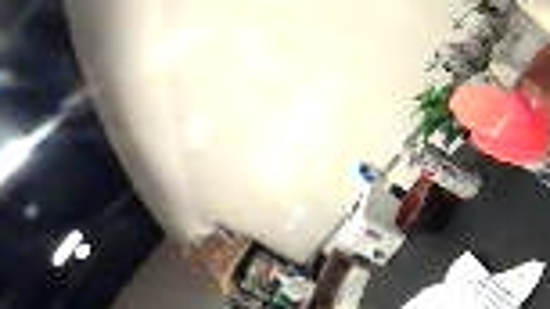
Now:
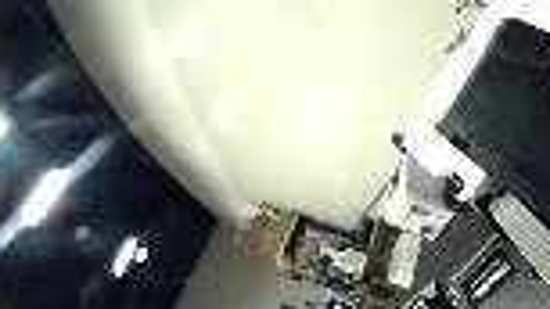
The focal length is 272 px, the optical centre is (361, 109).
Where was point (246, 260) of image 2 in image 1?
[190, 279]
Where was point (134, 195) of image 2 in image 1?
[88, 190]
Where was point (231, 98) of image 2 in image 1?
[213, 112]
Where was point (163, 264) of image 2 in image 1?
[102, 266]
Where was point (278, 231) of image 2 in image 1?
[229, 253]
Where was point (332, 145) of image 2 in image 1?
[299, 172]
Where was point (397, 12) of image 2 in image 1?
[377, 63]
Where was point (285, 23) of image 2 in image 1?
[282, 54]
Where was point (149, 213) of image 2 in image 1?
[98, 212]
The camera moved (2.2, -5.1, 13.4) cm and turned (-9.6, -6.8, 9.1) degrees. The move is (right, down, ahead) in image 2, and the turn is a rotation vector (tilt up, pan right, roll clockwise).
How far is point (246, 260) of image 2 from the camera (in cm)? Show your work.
Same point in image 1: (190, 279)
Lens distortion: too large to triangulate
Depth by eye ≈ 537.7 cm
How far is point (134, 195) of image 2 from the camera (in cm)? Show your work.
Same point in image 1: (88, 190)
Lens distortion: too large to triangulate
Depth by eye ≈ 350.9 cm
